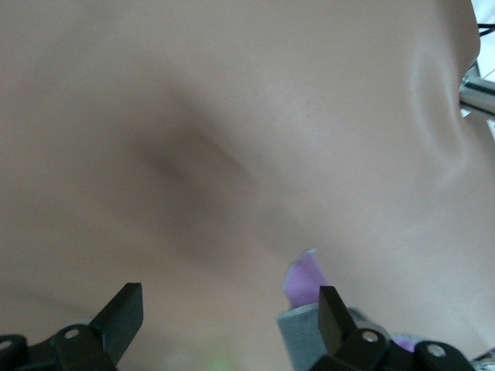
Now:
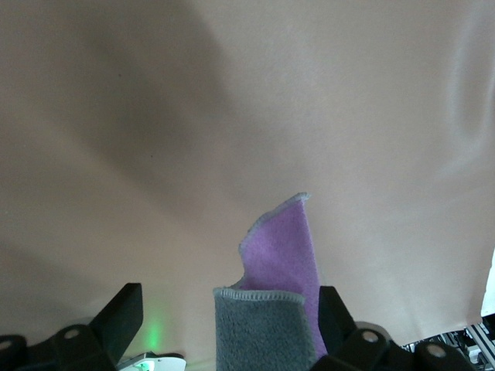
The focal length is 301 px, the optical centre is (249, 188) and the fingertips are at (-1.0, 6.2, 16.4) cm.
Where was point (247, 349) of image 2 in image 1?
[306, 344]
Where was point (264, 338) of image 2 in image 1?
[315, 333]
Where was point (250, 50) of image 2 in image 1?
[264, 133]
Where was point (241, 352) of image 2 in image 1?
[303, 346]
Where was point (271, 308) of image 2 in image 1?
[314, 313]
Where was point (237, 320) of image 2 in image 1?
[295, 329]
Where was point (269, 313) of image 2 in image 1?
[314, 317]
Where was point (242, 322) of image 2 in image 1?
[299, 329]
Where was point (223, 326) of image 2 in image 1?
[288, 336]
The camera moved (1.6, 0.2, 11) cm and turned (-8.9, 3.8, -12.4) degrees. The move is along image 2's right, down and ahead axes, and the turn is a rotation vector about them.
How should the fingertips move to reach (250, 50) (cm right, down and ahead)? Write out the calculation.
Match in image 1: (264, 133)
Lens distortion: small
With the camera's turn undone = (264, 133) rotated by (8.9, -3.8, 12.4) degrees = (261, 86)
Disparity in y = 86 - 50 = 36 px
Pixels from centre = 86 - 188 = -102 px
Depth = (focal length * move down - pixels from centre * move ahead) / disparity = (301 * 0.2 - (-102) * 11) / 36 = (60.2 - (-1122)) / 36 = 1182.2 / 36 = 32.8 cm
Right of the camera: about 0.0 cm
Down from the camera: about -15.2 cm
From the fingertips = (right, down, depth) - fingertips = (0.0, -15.2, 32.8) - (-1.0, 6.2, 16.4) = (1.0, -21.4, 16.4) cm
Between the fingers? no
